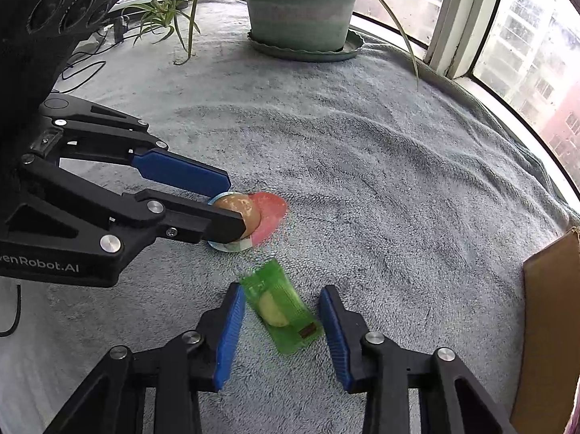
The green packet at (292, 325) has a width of 0.9 inches.
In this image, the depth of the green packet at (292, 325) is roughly 4.5 inches.
